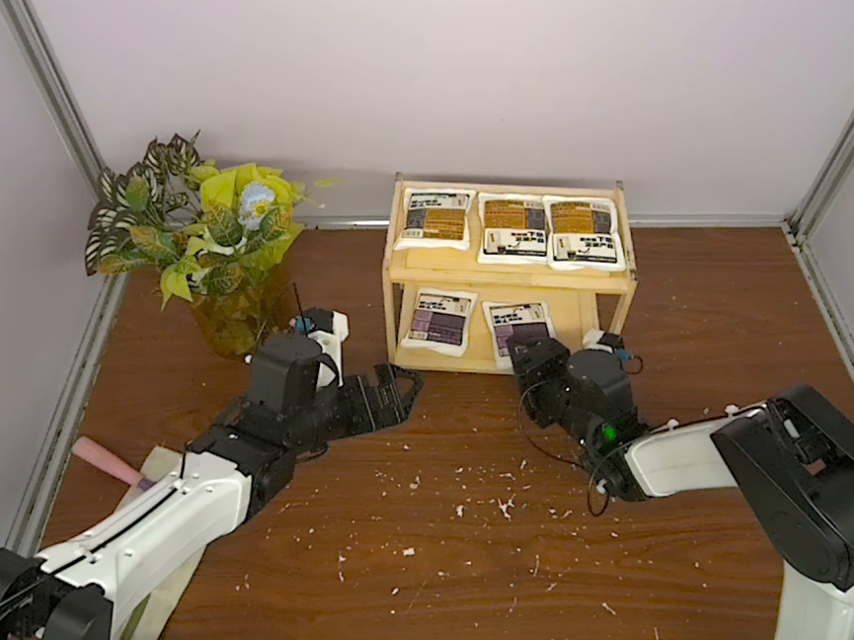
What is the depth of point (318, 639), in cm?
82.6
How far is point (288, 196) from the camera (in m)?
0.941
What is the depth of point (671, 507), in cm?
72.5
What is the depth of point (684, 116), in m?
1.105
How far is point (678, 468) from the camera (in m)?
0.669
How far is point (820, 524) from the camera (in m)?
0.503
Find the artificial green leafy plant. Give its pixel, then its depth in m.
(170, 212), 1.019 m
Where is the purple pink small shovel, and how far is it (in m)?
(106, 459), 0.946 m
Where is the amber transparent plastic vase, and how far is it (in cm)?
(236, 308), 107.9 cm
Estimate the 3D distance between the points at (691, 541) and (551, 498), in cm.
17.7
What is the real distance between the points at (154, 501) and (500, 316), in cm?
63.2
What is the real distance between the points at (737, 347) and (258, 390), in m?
0.758
